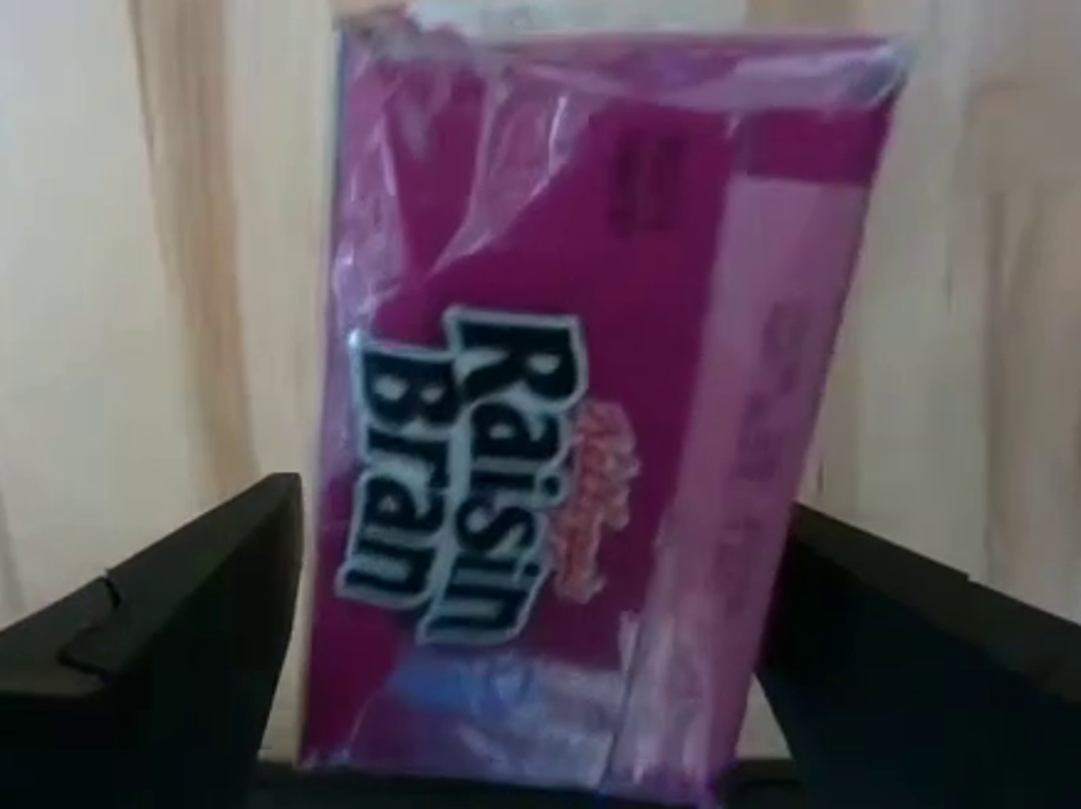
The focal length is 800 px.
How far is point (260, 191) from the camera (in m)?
0.182
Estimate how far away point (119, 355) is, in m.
0.195
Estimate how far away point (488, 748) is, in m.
0.074
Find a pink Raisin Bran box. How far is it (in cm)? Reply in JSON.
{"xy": [604, 186], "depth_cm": 5.8}
